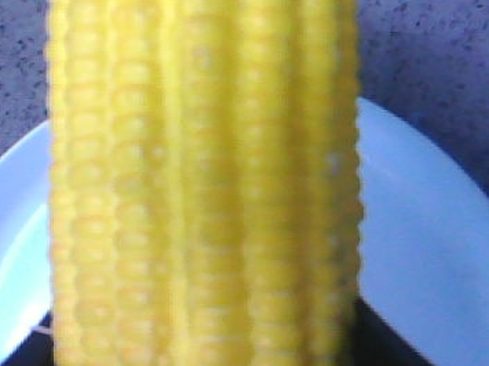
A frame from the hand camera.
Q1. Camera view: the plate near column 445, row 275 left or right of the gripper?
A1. right

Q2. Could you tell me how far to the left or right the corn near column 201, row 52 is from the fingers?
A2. left by 2mm

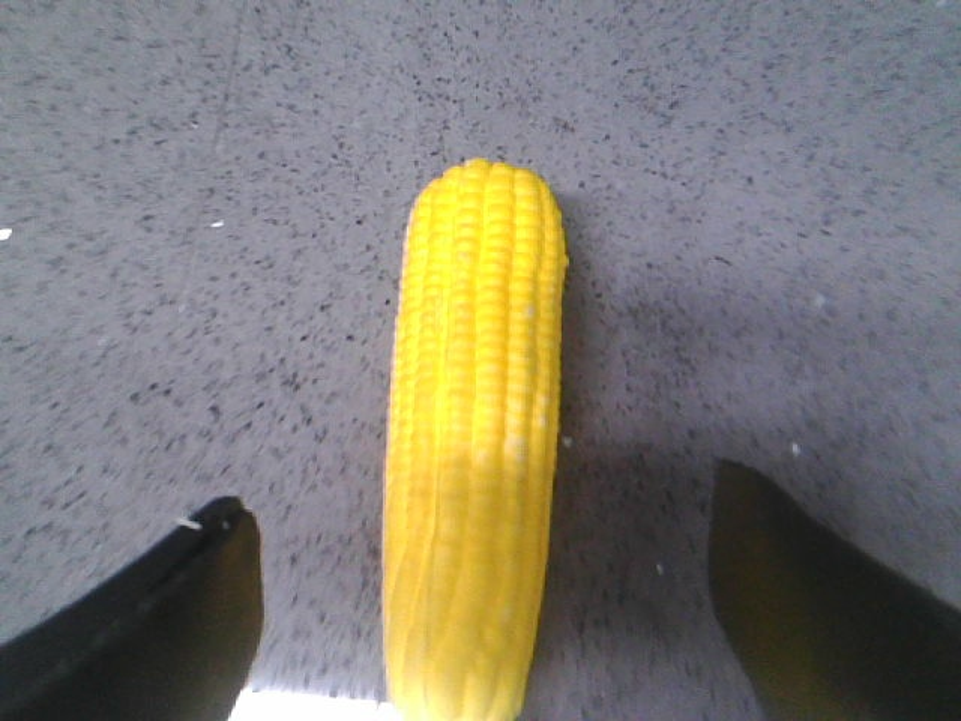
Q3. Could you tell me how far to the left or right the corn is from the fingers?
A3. left by 4mm

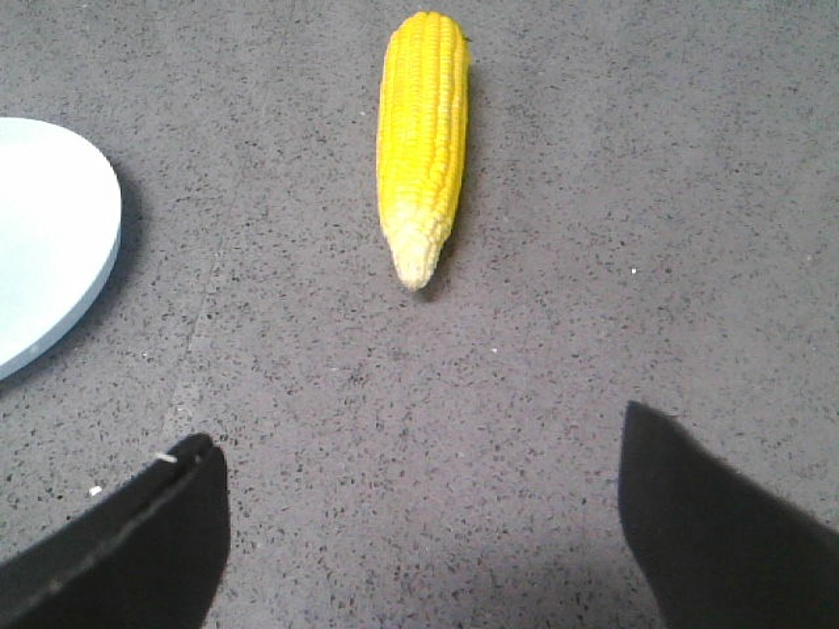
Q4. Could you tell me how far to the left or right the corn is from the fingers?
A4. left by 2mm

